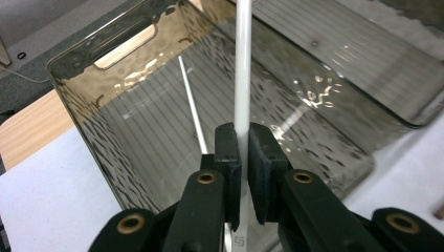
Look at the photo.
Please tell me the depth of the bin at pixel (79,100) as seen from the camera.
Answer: 24.3cm
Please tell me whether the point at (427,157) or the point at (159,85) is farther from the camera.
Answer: The point at (159,85)
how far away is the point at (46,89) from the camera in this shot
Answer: 116.5cm
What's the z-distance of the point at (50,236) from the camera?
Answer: 23.2cm
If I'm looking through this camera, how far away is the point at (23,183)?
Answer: 25.9cm
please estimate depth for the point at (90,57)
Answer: 24.3cm
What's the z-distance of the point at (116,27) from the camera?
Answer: 24.3cm
